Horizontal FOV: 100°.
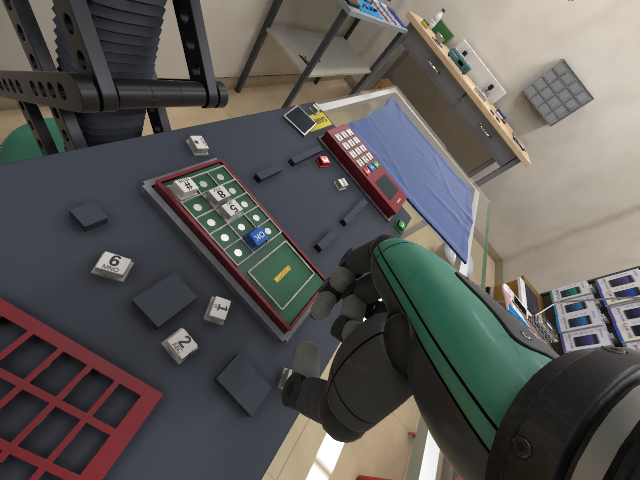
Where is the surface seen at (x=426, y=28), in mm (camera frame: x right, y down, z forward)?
(827, -1642, 2103)

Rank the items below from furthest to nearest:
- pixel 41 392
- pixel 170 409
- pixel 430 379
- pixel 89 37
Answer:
pixel 89 37 > pixel 170 409 > pixel 41 392 > pixel 430 379

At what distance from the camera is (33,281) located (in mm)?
140

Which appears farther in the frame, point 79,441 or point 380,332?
point 79,441

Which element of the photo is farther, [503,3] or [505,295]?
[503,3]

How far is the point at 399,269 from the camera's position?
0.360 feet

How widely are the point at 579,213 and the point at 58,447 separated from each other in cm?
366.4

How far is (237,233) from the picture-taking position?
209 millimetres

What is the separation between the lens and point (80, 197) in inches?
6.68

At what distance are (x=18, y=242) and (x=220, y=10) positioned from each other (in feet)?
5.230

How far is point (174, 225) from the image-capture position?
0.638ft

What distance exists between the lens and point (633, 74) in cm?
207.0

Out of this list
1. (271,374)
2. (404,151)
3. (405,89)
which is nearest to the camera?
(271,374)

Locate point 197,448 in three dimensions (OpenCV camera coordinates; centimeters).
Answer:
(-6.7, 11.3, 14.7)

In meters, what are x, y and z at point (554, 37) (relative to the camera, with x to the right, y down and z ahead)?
(1.883, -1.626, 2.175)

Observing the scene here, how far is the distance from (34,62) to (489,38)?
3085 mm

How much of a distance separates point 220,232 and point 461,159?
10.681 feet

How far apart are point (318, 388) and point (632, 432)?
0.339ft

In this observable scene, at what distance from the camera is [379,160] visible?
46.7cm

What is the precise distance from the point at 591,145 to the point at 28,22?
3475 mm

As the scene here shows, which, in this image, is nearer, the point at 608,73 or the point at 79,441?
the point at 79,441

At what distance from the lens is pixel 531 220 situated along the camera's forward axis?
9.389 ft

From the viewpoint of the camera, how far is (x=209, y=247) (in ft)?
0.645
